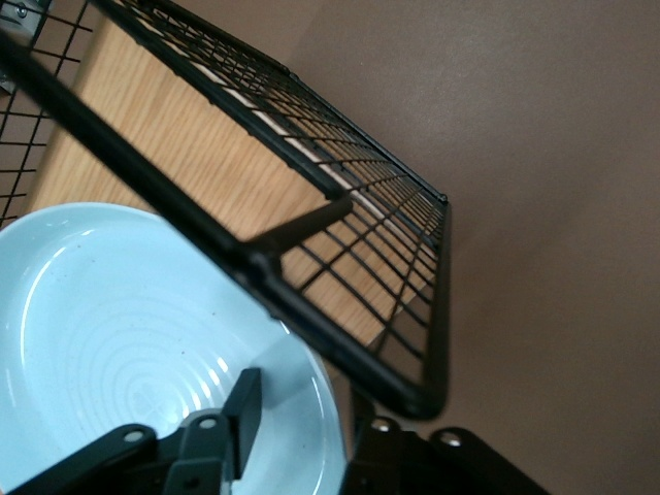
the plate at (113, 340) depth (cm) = 17
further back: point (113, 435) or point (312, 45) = point (312, 45)
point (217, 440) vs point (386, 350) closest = point (217, 440)
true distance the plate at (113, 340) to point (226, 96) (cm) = 13
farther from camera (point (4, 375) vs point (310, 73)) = point (310, 73)
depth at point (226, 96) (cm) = 10
